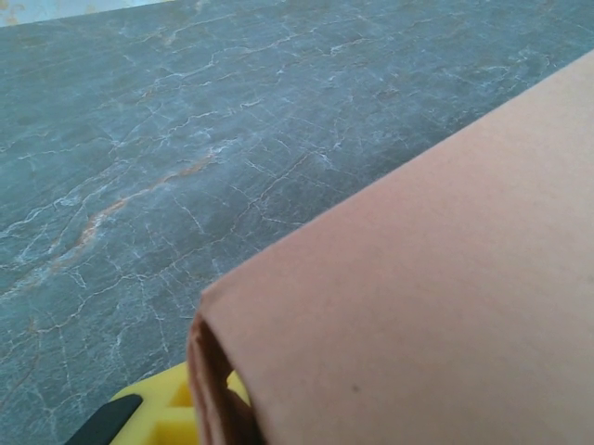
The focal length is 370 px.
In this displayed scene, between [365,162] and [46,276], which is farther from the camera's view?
[365,162]

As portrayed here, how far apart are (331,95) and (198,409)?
0.220 meters

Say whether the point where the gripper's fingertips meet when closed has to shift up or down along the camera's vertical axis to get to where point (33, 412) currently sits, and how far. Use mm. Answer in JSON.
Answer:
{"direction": "down", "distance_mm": 32}

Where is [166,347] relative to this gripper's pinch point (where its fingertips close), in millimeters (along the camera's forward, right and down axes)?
(48, -50, 14)

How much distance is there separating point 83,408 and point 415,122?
0.219 meters

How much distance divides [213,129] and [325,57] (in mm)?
112

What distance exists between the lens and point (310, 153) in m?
0.209

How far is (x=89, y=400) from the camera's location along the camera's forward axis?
130 millimetres

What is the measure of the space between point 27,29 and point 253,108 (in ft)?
0.827

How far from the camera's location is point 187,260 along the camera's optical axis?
167 millimetres

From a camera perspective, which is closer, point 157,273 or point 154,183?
point 157,273

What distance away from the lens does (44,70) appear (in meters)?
0.278

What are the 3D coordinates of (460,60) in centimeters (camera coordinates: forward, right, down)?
(26.9, 12.5, -12.1)

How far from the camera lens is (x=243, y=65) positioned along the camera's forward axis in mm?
274

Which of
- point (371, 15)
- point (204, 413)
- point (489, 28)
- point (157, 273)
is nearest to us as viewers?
point (204, 413)

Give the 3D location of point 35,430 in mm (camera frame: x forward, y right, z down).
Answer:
(125, -89, 72)

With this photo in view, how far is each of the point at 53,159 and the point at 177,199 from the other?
8.8 centimetres

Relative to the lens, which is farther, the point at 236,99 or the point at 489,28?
the point at 489,28

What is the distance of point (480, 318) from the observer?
0.252 ft

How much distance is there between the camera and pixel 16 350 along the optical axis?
14.3 cm

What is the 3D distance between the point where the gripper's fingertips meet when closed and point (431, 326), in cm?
3.6

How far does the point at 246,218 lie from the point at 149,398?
12.3cm

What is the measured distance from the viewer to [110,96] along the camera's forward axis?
9.96 inches

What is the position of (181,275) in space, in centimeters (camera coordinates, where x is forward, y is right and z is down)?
(16.1, -4.9, 2.3)

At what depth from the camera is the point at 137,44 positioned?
0.301 meters

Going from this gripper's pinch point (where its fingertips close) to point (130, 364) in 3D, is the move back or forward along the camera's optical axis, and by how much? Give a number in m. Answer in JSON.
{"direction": "forward", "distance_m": 0.044}

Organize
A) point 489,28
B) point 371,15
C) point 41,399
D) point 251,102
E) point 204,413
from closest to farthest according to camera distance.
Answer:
point 204,413 → point 41,399 → point 251,102 → point 489,28 → point 371,15
